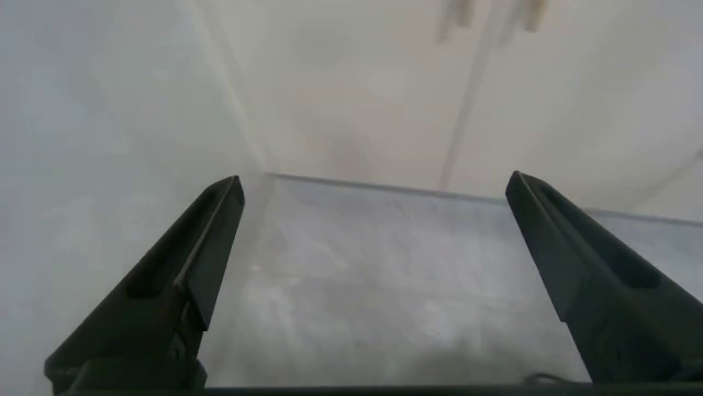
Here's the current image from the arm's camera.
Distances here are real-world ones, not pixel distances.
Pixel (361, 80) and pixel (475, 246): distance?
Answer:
The distance of pixel (361, 80) from pixel (475, 246) is about 54.2 cm.
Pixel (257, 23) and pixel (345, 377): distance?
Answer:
The distance of pixel (257, 23) from pixel (345, 377) is about 71.4 cm.
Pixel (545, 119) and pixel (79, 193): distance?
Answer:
The distance of pixel (545, 119) from pixel (79, 193) is about 69.5 cm.
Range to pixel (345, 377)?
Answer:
Along the camera's viewing axis, pixel (345, 377) is 77.9 cm out.
